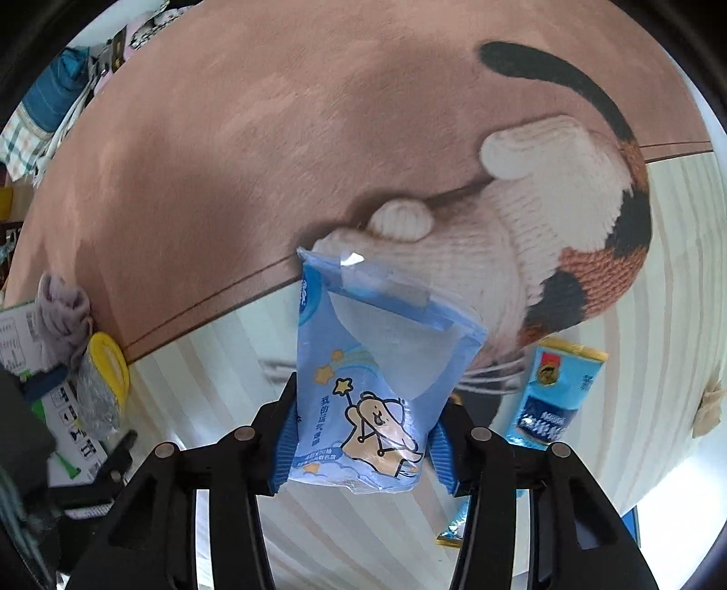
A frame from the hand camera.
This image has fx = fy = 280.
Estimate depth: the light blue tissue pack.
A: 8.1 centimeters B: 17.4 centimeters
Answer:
A: 8.1 centimeters
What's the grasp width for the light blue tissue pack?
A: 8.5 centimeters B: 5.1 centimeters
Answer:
B: 5.1 centimeters
